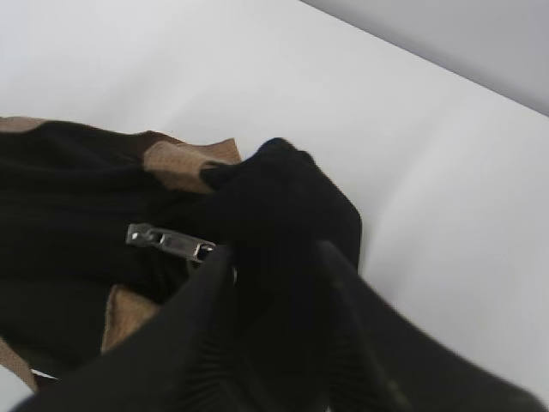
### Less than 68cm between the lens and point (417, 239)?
Yep

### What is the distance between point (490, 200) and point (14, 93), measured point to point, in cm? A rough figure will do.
About 47cm apart.

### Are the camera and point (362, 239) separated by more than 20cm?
Yep

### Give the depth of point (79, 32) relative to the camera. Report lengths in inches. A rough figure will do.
18in from the camera.

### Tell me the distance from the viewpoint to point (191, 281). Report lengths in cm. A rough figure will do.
The depth is 10cm.

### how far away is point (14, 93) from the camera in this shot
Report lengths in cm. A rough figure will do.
Looks like 45cm.

